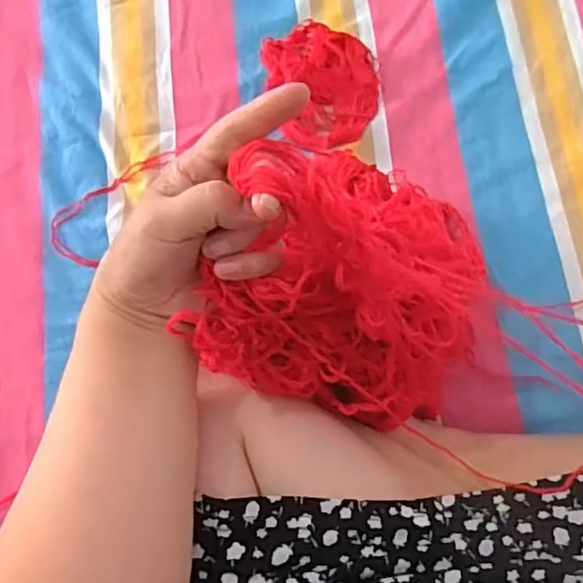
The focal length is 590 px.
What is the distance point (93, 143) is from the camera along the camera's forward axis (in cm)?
60.3

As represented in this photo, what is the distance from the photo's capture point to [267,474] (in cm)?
34.7

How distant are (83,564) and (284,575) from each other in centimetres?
10.7

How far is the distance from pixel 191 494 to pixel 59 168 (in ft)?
1.30

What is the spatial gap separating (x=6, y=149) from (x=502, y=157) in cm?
47.8

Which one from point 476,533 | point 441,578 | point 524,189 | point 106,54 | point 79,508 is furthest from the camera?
point 106,54

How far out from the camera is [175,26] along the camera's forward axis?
62.7cm

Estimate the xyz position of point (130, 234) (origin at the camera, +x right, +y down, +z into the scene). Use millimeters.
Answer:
(-77, -27, 299)

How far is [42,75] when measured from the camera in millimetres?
639

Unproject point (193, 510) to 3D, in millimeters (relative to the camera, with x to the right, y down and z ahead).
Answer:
(-51, 117, 316)

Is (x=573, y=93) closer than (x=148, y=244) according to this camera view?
No

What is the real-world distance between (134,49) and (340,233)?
0.45 metres

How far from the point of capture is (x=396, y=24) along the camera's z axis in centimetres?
60.7

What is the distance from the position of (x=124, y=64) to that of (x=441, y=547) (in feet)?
1.76

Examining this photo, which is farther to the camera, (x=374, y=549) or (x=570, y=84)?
(x=570, y=84)

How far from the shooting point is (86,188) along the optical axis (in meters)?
0.59

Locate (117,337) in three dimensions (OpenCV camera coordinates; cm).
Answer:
(-8.9, 2.4, 31.8)

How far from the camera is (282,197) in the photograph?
0.27 meters

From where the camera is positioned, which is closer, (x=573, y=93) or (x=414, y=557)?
(x=414, y=557)

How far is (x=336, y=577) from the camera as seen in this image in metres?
0.33

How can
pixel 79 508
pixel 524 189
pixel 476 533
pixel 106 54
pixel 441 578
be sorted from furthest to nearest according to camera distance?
pixel 106 54 > pixel 524 189 > pixel 476 533 > pixel 441 578 > pixel 79 508

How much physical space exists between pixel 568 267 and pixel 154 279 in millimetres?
375

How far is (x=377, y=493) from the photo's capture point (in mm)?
359
